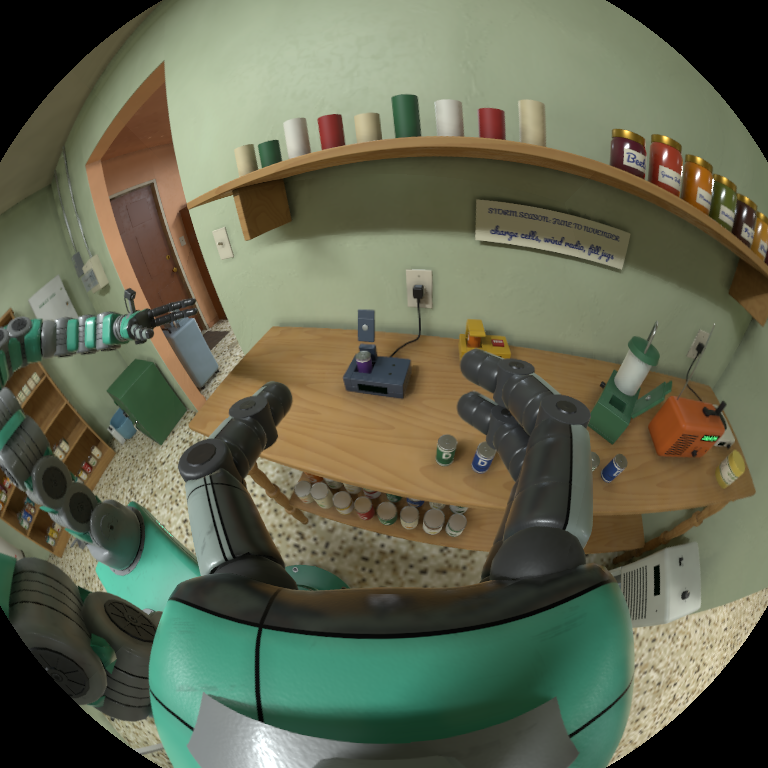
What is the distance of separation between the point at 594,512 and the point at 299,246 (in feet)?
3.15

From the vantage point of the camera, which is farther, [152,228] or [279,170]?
[152,228]

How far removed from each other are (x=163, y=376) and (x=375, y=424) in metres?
2.06

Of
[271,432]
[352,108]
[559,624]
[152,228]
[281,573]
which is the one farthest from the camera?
[152,228]

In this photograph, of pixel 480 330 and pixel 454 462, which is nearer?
pixel 454 462

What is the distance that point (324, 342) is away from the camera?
31.09 inches

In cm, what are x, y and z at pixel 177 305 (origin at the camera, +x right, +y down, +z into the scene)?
(-44.1, -16.8, 43.5)

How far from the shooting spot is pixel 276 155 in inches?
15.32

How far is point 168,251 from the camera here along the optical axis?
6.877 feet

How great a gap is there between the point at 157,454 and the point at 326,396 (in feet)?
6.45

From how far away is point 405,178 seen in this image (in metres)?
0.49

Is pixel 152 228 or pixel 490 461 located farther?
pixel 152 228

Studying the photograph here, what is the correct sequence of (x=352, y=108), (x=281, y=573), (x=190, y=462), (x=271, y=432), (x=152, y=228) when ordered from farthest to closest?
(x=152, y=228)
(x=352, y=108)
(x=271, y=432)
(x=190, y=462)
(x=281, y=573)

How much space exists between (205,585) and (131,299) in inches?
24.72

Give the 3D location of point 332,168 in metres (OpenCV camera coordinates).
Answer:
(-0.127, -0.532, 0.501)

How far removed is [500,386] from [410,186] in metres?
0.61

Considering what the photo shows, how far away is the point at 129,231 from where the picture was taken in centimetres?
151.9

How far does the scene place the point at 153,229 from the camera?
179.4 cm

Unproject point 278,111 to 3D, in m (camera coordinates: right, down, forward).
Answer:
(-0.271, -0.699, 0.388)

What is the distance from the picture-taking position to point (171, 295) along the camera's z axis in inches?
90.81

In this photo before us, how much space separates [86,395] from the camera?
1375 mm

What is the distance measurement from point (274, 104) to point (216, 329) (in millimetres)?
3088

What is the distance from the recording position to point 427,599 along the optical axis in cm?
2.9
